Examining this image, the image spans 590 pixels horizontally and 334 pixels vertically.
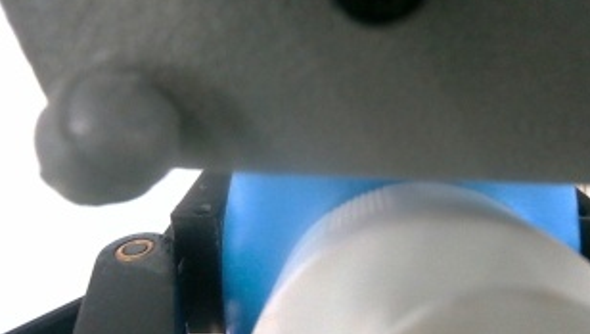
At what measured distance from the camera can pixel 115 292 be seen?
76 millimetres

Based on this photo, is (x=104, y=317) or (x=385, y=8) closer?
(x=385, y=8)

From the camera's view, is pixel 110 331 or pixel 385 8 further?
pixel 110 331

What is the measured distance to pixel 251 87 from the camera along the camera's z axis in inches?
1.92

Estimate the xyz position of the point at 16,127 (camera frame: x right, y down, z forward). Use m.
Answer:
(-0.208, -0.030, 0.327)

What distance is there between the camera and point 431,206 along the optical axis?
0.065 meters

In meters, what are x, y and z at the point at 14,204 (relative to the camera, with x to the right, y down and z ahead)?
(-0.212, 0.028, 0.334)

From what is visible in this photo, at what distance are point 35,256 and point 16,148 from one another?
0.083 m

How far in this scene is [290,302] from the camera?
6.3 cm

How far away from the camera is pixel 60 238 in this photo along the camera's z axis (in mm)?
336

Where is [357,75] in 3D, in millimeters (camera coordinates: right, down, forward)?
(7, -10, 47)

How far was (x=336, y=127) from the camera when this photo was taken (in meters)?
0.050

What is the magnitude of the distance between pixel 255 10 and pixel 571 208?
2.84 inches

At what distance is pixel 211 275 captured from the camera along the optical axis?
91mm

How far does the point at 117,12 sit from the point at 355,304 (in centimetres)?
4.6

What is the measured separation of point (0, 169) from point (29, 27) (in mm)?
342

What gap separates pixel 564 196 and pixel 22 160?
0.361 m

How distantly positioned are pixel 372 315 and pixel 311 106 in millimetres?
28

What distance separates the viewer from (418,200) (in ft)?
0.220

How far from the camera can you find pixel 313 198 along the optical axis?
77 mm
